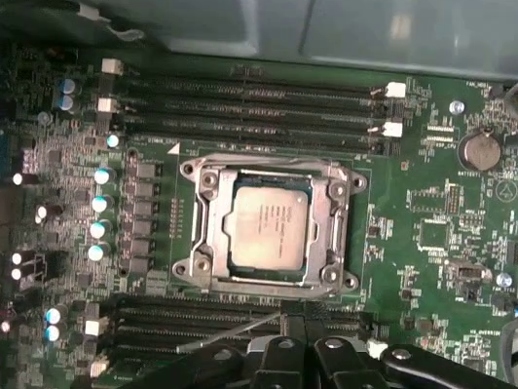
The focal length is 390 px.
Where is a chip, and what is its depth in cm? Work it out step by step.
Location: (266, 225)
Endpoints: (263, 268), (269, 187)
Span in pixels = sqrt((269 - 263)^2 + (268 - 187)^2) = 81 px
Actual span: about 4.4 cm
Depth = focal length * actual span / span in pixels = 390 * 4.4 / 81 = 21.2 cm
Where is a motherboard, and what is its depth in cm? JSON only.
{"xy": [190, 193], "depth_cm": 21.6}
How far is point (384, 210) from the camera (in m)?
0.22
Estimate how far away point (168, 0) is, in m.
0.16
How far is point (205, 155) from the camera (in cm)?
21.6
